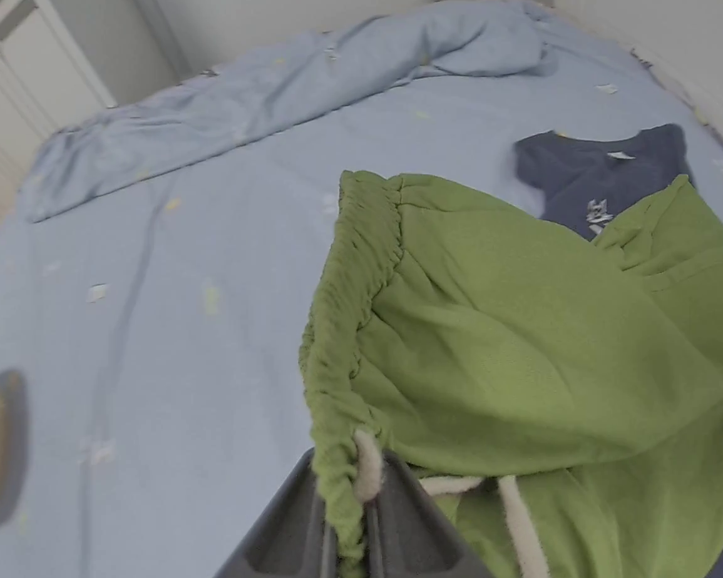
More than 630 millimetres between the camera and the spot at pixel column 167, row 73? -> Yes
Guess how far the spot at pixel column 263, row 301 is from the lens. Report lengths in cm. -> Roughly 34.1 centimetres
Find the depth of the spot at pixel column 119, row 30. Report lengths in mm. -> Roughly 833 millimetres
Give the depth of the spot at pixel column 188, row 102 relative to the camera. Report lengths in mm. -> Roughly 613 millimetres
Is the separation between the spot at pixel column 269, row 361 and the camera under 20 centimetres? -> No
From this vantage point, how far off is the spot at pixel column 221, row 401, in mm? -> Roughly 288 millimetres
